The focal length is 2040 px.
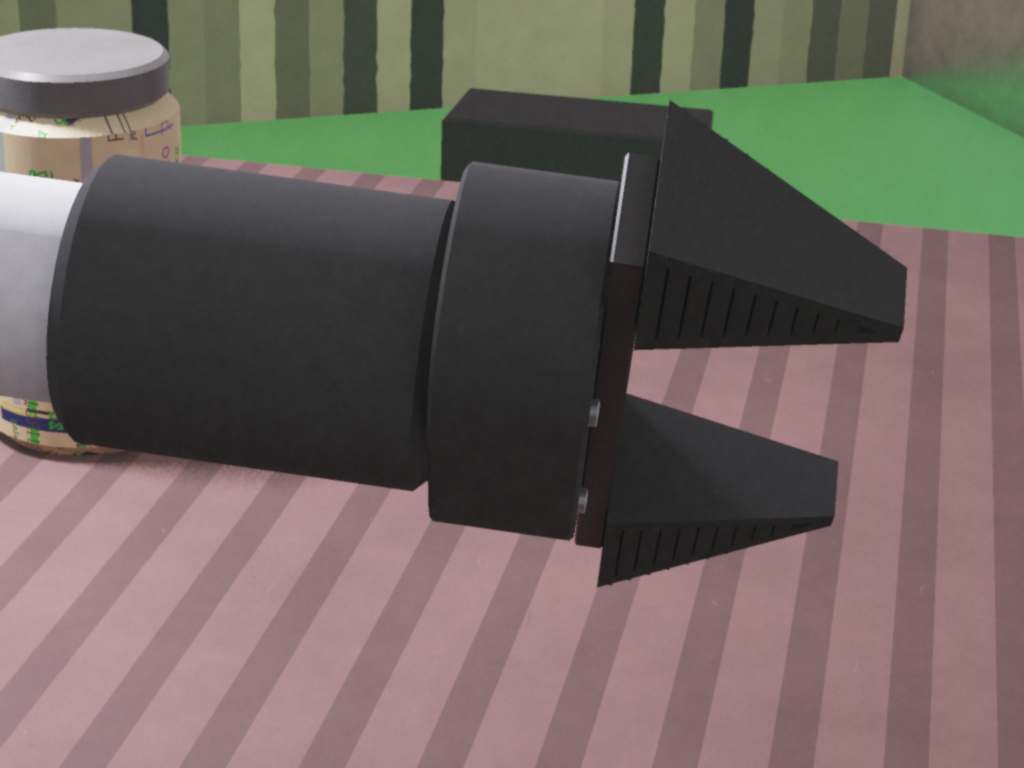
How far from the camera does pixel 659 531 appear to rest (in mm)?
426

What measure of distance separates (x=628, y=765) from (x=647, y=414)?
17.6 centimetres

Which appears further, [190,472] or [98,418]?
[190,472]

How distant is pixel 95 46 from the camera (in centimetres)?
71.1

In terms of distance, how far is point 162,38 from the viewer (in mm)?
4086

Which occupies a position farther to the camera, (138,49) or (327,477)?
(138,49)

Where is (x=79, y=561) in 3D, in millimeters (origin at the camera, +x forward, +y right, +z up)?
(661, -140, -57)

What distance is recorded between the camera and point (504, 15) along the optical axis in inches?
170.22

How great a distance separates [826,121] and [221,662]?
3885 mm

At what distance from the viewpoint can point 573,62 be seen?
4.42m

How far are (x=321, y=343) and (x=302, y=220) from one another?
24mm

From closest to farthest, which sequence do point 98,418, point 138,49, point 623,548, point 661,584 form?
point 98,418 → point 623,548 → point 661,584 → point 138,49

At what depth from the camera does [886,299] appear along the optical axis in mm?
349

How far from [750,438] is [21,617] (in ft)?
0.97

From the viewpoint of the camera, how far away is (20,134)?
680 millimetres

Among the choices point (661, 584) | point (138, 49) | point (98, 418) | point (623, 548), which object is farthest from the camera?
point (138, 49)

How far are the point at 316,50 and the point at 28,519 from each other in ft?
11.83

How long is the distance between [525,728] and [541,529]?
20.2 centimetres

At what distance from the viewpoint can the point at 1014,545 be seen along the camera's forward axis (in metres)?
0.69

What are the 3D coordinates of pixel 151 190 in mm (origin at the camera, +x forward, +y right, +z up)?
(372, -66, 35)

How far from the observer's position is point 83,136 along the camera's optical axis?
680mm

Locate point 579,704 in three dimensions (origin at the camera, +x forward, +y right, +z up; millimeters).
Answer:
(593, 20, -93)
